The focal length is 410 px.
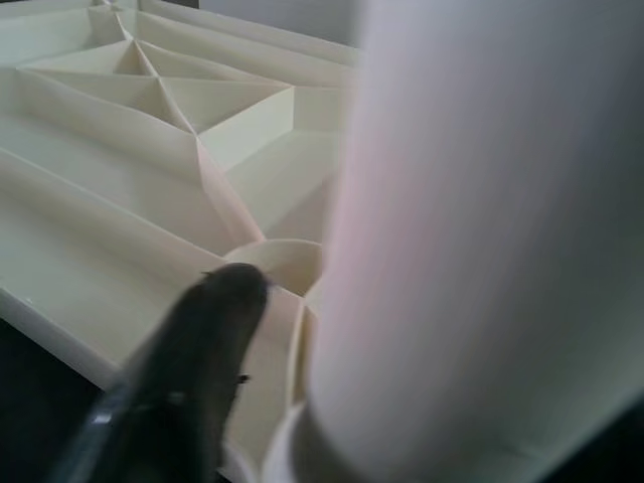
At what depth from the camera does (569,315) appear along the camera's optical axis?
0.187ft

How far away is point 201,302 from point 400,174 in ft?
0.14

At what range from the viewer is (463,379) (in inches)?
2.57

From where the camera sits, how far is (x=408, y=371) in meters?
0.07

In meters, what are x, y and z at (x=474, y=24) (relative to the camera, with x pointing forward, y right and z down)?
(0.049, 0.018, -0.025)

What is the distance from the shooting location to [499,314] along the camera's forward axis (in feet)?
0.20

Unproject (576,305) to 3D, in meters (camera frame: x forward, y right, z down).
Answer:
(0.056, 0.036, 0.010)

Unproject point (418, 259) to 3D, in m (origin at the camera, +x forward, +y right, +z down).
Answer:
(0.067, 0.016, 0.004)

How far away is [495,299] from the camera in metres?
0.06

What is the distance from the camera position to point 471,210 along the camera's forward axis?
0.171 ft

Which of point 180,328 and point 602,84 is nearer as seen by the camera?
point 602,84

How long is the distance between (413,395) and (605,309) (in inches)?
1.29

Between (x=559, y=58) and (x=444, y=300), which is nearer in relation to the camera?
(x=559, y=58)

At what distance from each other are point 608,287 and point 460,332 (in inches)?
0.83

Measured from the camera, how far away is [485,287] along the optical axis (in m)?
0.06

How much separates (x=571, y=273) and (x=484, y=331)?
0.01m

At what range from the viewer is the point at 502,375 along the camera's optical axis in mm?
63

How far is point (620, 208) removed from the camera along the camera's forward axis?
0.05 meters

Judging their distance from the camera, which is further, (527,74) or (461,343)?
(461,343)

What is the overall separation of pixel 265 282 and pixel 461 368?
0.04 meters
